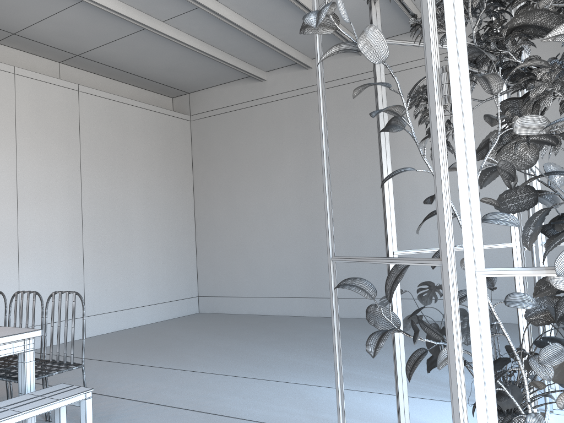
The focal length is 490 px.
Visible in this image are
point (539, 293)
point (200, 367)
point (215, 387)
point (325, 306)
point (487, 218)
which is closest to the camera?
point (487, 218)

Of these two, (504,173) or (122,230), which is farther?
(122,230)

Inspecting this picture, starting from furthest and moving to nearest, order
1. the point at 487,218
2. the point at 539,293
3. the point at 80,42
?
the point at 80,42 → the point at 539,293 → the point at 487,218

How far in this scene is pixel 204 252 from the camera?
941cm

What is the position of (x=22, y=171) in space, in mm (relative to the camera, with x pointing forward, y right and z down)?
(6676, -3542, -553)

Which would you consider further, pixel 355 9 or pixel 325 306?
pixel 325 306

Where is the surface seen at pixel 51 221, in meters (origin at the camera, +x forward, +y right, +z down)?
(6.98, -3.29, 0.14)

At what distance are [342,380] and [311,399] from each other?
1979mm

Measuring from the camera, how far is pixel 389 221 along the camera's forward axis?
2.46 meters

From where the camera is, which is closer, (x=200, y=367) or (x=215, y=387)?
(x=215, y=387)

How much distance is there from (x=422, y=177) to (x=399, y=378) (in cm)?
523

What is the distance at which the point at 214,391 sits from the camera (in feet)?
13.9

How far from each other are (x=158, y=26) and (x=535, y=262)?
5.44m

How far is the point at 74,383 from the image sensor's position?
15.6 feet

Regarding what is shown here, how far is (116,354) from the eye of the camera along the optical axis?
5.96 meters

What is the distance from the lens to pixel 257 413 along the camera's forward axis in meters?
3.61

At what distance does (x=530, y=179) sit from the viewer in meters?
2.18

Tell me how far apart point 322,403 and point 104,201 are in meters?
5.36

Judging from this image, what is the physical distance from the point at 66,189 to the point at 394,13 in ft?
17.5

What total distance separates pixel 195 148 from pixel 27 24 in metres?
3.75

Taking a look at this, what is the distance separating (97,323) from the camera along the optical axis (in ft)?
24.6

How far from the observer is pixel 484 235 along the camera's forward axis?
676 cm

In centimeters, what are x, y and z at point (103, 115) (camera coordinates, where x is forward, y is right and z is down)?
(789, -289, -155)
